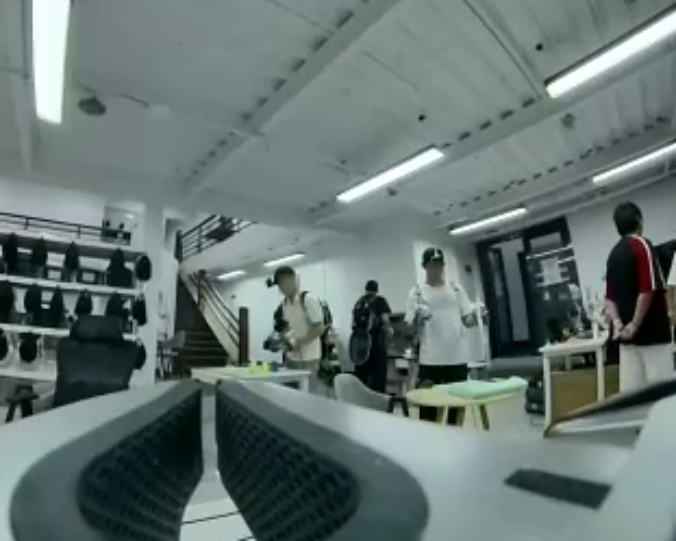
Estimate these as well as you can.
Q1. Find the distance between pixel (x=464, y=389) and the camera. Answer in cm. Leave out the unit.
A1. 187.4

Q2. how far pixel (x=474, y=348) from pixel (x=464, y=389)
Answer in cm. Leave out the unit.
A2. 487.2

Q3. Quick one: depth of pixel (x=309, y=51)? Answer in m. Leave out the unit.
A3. 2.032

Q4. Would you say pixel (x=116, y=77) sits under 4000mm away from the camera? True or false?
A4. True

